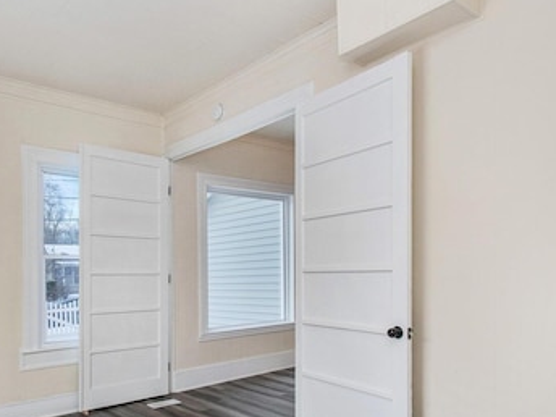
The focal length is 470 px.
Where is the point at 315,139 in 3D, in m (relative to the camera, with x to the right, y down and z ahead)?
(0.23, -0.45, 3.28)

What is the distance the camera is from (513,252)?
2.48m

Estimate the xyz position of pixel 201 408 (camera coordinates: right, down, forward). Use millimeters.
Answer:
(-712, 1843, 4093)

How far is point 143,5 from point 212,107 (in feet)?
4.75

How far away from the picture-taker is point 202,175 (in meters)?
5.20

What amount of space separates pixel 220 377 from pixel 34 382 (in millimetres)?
2010

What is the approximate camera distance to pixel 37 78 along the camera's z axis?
388 centimetres

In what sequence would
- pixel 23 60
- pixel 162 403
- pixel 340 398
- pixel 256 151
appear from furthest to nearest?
pixel 256 151 > pixel 162 403 > pixel 23 60 > pixel 340 398

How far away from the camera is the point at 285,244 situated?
6244mm

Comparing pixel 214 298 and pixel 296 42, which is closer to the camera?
pixel 296 42

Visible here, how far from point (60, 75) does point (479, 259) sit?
3.43 metres

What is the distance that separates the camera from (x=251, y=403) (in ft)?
14.0

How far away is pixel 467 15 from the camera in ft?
8.80

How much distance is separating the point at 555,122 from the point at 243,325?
3.97 m

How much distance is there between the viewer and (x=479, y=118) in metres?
2.66

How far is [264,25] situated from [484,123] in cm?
157

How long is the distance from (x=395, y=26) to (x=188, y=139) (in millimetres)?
2433

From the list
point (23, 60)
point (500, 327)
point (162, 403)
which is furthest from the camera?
point (162, 403)

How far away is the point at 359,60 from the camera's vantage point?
3.15 metres

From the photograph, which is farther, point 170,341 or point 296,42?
point 170,341

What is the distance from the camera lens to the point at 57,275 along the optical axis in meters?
4.09

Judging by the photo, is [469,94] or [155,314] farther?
[155,314]

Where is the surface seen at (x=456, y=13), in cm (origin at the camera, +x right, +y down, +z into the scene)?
(89, -98, 267)
